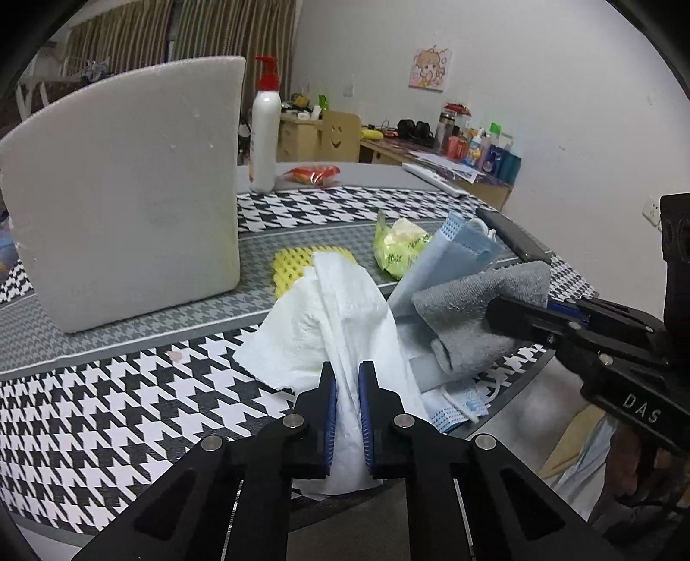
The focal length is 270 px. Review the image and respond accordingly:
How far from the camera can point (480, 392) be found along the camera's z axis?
5.11 inches

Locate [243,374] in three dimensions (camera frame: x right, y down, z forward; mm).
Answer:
(-50, 36, 118)

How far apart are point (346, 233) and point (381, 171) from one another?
282 mm

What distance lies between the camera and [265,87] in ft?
0.693

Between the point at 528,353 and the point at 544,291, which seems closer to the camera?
the point at 544,291

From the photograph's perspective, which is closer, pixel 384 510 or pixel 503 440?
pixel 384 510

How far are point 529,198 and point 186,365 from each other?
43.51 inches

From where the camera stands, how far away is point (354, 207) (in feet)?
0.943

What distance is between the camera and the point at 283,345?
0.109 meters

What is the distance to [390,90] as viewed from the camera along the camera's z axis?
46.49 inches

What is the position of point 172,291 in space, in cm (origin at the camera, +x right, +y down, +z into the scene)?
(-10.3, -0.5, 13.2)

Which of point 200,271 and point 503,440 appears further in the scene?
point 200,271

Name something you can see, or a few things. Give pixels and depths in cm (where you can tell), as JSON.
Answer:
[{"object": "blue masks", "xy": [449, 255], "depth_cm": 11.8}, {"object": "table", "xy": [108, 389]}, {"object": "white tissue", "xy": [332, 319], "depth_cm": 10.2}]

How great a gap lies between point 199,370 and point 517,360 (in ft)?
0.634

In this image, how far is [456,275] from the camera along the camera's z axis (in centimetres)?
12.3

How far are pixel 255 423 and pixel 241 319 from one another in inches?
2.49

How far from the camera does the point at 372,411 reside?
7.4cm

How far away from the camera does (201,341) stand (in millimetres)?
127
